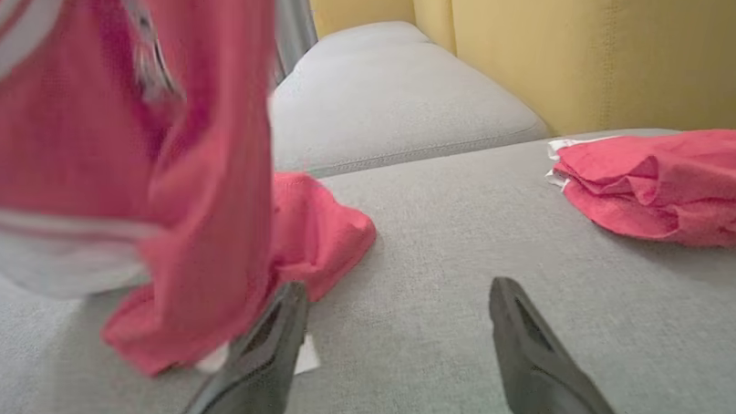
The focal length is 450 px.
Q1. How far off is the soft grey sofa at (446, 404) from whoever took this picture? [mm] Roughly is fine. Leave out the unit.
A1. 193

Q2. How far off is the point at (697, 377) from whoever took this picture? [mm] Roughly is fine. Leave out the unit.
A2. 182

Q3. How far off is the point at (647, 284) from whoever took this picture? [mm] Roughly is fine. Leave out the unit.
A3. 236

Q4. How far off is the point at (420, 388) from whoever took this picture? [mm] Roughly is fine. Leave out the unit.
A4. 202

